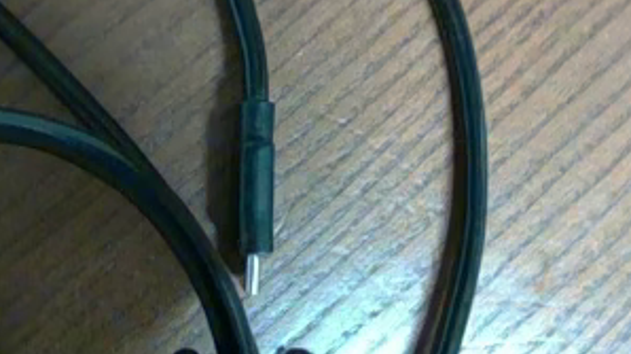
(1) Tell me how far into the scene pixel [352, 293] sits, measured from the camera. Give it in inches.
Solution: around 4.8 in
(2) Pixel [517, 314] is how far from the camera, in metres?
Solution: around 0.130 m
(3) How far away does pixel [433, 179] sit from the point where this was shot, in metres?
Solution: around 0.125 m
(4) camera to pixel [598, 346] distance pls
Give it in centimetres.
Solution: around 13.4 cm
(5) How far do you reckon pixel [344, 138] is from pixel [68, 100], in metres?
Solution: around 0.046 m
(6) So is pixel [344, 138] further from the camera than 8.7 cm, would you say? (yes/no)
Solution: yes
